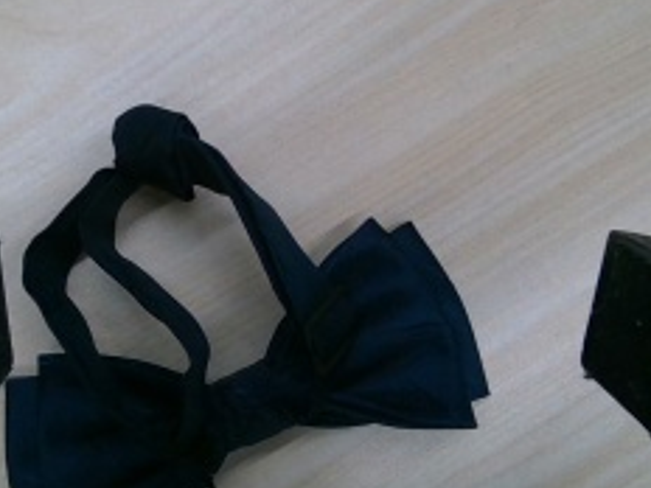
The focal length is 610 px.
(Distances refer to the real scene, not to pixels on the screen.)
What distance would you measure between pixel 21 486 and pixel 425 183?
0.415 feet

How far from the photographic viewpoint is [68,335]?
0.473 ft

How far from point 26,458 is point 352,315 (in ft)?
0.277

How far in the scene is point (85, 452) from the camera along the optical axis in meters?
0.136

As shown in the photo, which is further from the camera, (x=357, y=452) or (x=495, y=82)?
(x=495, y=82)

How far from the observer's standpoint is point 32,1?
0.160 metres

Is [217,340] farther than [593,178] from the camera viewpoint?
No

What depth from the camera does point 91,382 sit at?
13.9cm

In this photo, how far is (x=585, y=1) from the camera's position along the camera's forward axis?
0.605ft

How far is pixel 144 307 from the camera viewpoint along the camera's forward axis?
15.1cm

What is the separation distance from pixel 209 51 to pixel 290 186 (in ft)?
0.144

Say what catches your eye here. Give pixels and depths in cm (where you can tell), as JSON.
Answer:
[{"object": "dark navy bow tie", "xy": [253, 385]}, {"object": "thin strap", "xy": [94, 245], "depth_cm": 14.7}]

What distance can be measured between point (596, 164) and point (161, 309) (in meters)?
0.125

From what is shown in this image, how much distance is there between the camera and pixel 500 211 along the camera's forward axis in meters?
0.171

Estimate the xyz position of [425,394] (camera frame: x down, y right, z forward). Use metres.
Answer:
(0.037, 0.024, 0.152)

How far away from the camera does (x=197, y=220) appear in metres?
0.158

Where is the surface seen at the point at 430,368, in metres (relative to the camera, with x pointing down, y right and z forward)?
(0.031, 0.025, 0.153)
